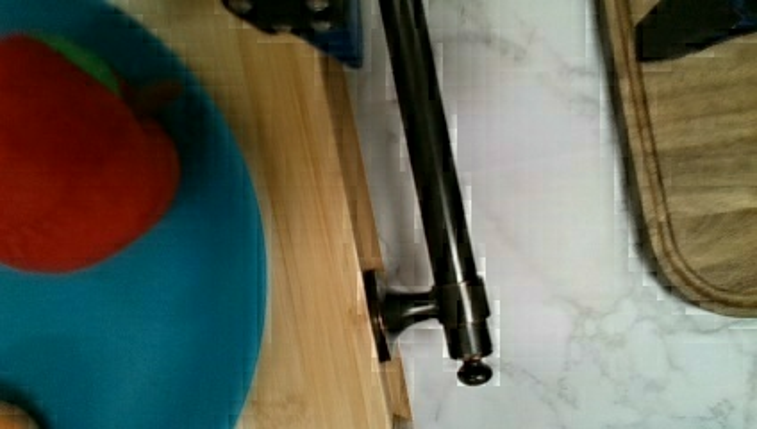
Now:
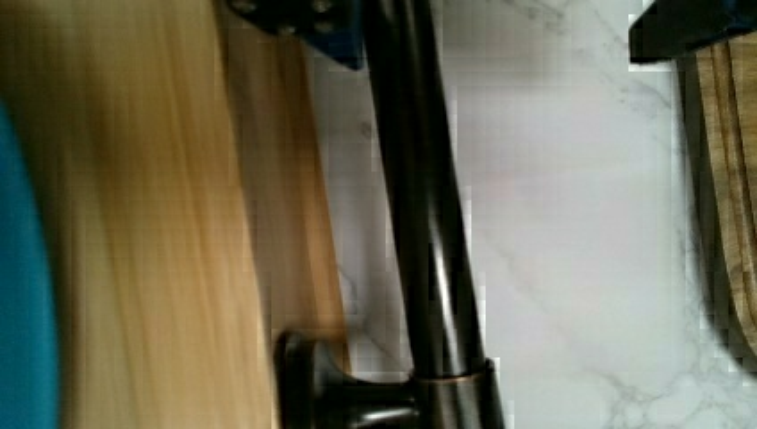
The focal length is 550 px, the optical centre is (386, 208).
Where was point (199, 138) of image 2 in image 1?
[317, 151]
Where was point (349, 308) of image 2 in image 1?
[386, 262]
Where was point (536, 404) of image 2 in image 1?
[521, 323]
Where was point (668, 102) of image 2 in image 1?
[603, 108]
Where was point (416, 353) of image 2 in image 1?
[435, 271]
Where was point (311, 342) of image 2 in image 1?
[372, 268]
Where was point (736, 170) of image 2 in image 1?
[650, 153]
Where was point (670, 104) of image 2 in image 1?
[605, 109]
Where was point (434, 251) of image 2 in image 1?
[443, 210]
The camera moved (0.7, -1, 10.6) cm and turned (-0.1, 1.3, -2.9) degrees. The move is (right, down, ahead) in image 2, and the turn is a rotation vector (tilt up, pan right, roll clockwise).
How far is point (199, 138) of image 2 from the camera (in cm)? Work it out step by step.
Match in image 1: (317, 151)
Lens distortion: small
With the camera's turn undone = (317, 151) rotated by (0.1, -1.3, 2.9) degrees = (307, 146)
Parallax in x = 307 - 199 = 108 px
Pixels from centre = 307 - 386 = -79 px
Depth = (focal length · move right - pixels from centre · move ahead) / parallax = (550 · 0.7 - (-79) · 10.6) / 108 = (385 - (-837.4)) / 108 = 1222.4 / 108 = 11.3 cm
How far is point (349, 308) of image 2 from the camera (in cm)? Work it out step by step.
Match in image 1: (386, 262)
Lens distortion: small
With the camera's turn undone = (386, 262) rotated by (0.1, -1.3, 2.9) degrees = (371, 261)
Parallax in y = 261 - 308 = -47 px
Pixels from centre = 261 - 208 = 53 px
Depth = (focal length · move down - pixels from centre · move ahead) / parallax = (550 · (-1) - 53 · 10.6) / (-47) = (-550 - 561.8) / (-47) = -1111.8 / (-47) = 23.7 cm
